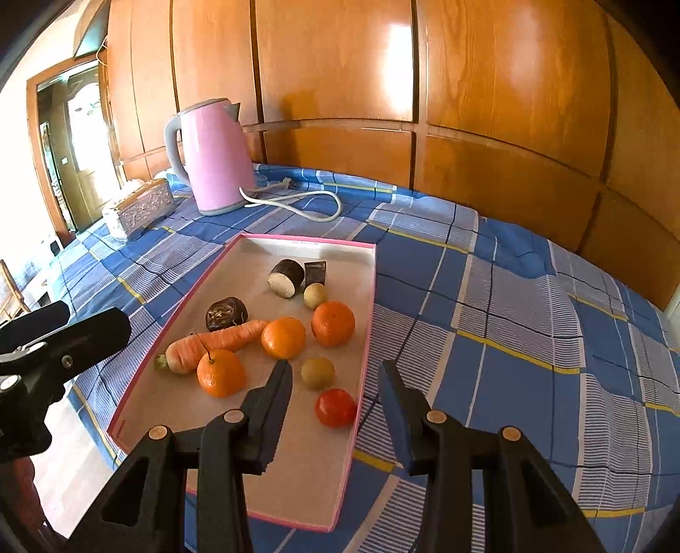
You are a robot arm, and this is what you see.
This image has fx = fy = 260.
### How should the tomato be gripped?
Gently, without squeezing

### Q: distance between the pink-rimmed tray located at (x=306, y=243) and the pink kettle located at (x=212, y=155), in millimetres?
295 mm.

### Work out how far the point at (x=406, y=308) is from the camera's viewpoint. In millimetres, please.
277 mm.

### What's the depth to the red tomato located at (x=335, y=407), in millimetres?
170 mm.

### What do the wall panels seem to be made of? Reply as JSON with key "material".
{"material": "wood"}

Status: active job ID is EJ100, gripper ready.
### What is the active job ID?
EJ100

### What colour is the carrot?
The carrot is orange.

